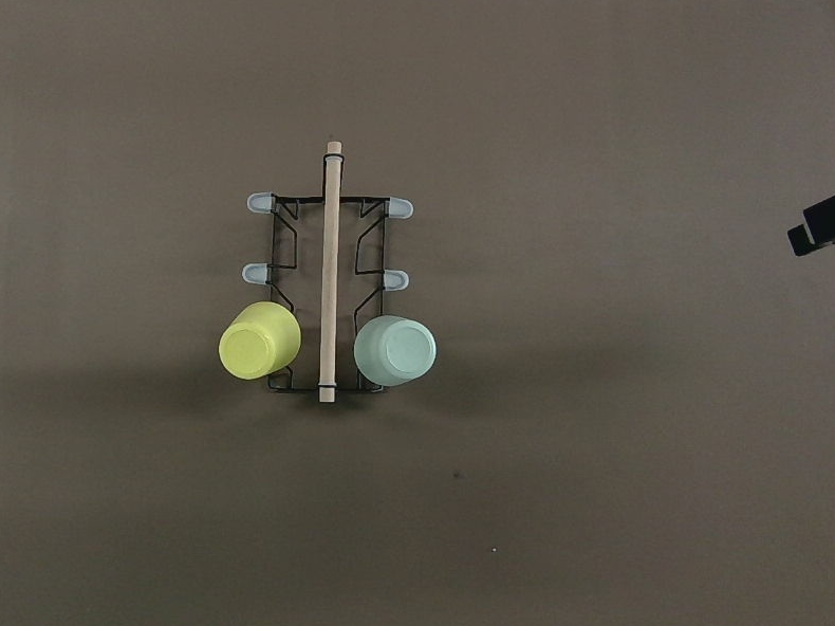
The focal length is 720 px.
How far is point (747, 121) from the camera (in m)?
0.879
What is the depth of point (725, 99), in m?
0.883
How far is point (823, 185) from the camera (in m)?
0.878
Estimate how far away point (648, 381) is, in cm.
84.6
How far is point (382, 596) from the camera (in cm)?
81.7
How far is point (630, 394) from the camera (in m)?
0.844
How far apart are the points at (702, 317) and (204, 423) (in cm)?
59.5
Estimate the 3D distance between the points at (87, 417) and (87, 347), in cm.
8.1
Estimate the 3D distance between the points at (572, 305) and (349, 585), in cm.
41.3
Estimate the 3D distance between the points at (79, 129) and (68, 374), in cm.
29.7
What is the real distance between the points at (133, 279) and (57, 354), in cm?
12.4
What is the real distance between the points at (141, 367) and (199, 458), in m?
0.126
